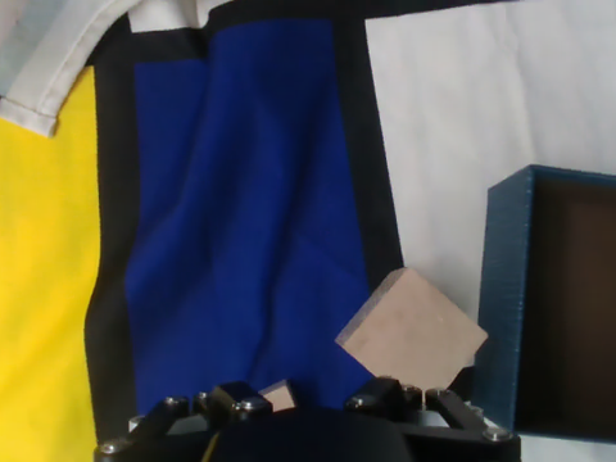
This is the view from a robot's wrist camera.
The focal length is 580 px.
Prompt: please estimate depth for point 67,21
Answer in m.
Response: 0.371 metres, roughly.

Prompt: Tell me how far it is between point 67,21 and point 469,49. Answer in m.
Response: Somewhere around 0.268 metres.

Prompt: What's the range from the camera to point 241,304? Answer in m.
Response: Somewhere near 0.380 metres.

